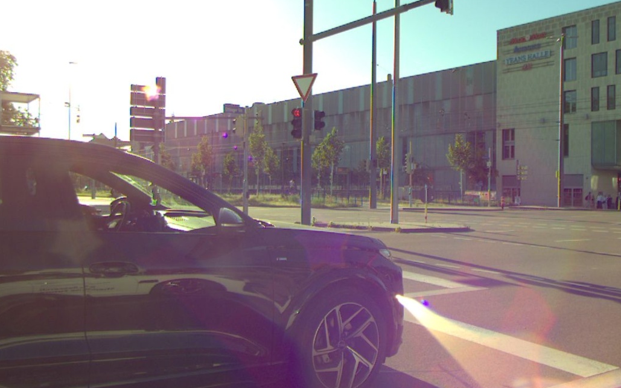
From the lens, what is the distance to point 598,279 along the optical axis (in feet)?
30.0

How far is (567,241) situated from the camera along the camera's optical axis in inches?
575

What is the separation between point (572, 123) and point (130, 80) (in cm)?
5270

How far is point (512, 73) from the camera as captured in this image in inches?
2880

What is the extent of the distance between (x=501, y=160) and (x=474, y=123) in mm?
6192

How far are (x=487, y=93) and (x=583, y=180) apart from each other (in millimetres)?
16253

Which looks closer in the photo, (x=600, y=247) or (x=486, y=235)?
(x=600, y=247)

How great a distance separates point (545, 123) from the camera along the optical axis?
70.0m

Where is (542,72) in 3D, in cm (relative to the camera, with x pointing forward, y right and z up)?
(7017, 2682, 1362)

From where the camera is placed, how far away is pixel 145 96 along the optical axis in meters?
32.3

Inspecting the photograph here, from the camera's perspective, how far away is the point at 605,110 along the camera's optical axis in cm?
6485

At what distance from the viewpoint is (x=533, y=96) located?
71.1 metres

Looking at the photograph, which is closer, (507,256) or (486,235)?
(507,256)

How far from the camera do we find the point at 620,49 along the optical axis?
209 ft

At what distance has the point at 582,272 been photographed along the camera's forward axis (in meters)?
9.76

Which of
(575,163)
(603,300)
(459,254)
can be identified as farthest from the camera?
(575,163)

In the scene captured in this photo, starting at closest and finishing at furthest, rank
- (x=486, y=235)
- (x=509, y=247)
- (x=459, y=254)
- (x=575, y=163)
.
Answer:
(x=459, y=254) < (x=509, y=247) < (x=486, y=235) < (x=575, y=163)

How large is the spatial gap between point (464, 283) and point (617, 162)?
6528 cm

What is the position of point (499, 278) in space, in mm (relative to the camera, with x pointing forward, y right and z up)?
(8936, 2760, -1187)

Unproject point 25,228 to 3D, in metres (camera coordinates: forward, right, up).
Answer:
(2.93, -1.44, -0.17)

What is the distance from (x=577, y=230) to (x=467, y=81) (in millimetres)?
63225

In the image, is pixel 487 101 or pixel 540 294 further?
pixel 487 101

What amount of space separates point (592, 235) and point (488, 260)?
7.81m
